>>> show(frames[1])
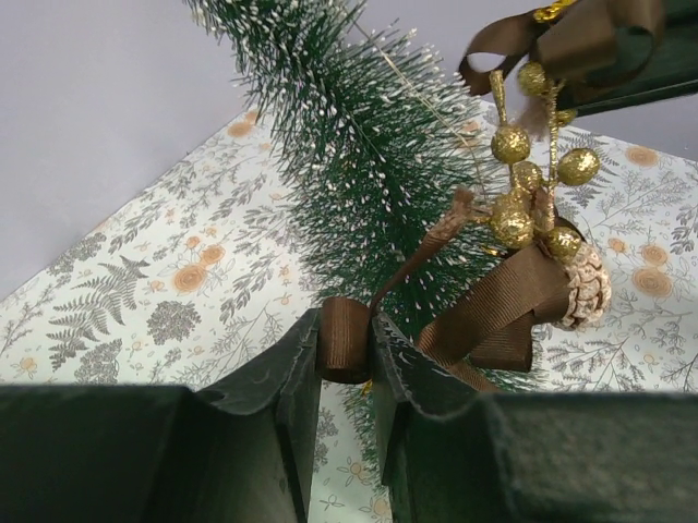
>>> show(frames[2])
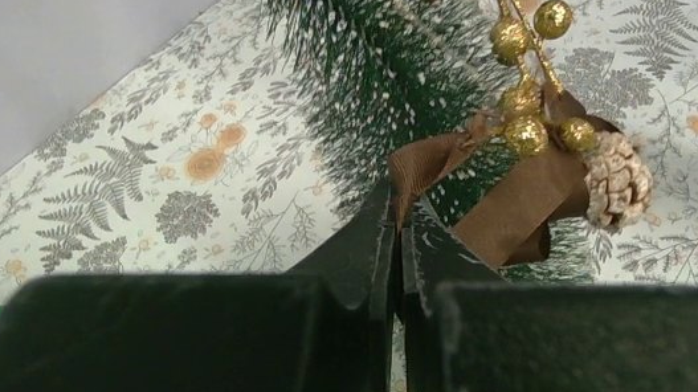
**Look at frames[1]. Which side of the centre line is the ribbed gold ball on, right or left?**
Right.

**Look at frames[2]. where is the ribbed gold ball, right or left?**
Right.

